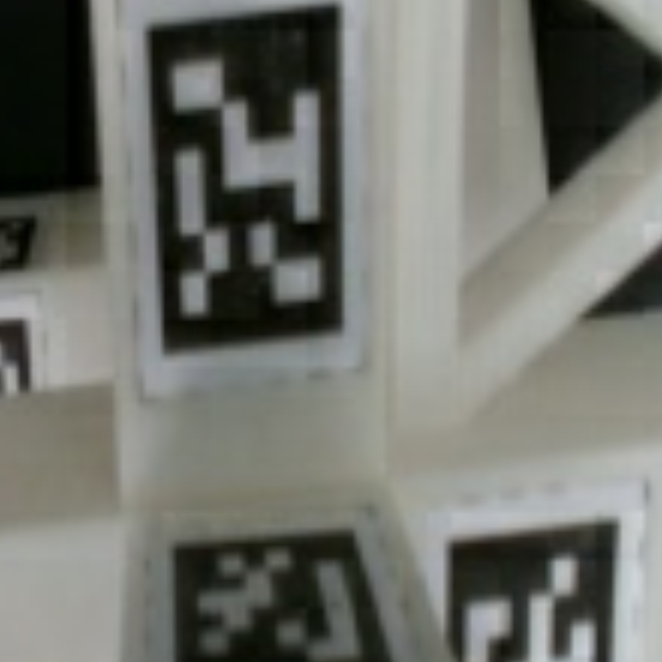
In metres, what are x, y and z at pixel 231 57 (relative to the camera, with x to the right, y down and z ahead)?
(-0.010, -0.016, 0.100)

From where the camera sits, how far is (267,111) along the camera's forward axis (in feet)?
0.334

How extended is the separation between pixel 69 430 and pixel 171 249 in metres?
0.026

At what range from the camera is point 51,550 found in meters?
0.105

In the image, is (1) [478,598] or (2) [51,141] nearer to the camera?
(1) [478,598]

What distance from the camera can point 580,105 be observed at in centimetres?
21.1

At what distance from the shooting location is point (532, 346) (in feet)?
0.385

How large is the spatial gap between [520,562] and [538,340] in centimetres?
1.5

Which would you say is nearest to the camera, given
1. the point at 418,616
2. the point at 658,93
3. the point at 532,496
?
the point at 418,616

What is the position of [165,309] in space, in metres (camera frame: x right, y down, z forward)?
(-0.018, -0.001, 0.104)

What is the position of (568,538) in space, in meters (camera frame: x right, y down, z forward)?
(0.028, 0.014, 0.115)

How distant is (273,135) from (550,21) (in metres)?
0.118

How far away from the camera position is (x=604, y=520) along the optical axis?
4.56 inches

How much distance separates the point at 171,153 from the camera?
0.101 m

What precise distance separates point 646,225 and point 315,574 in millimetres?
47

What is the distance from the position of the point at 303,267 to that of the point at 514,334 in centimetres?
2.7

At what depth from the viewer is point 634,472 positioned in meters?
0.115

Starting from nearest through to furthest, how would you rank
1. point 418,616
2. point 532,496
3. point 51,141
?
1. point 418,616
2. point 532,496
3. point 51,141

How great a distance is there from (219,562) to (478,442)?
0.034m

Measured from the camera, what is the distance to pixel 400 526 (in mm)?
103

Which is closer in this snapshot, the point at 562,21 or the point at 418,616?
the point at 418,616

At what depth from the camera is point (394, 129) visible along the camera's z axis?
4.29 inches
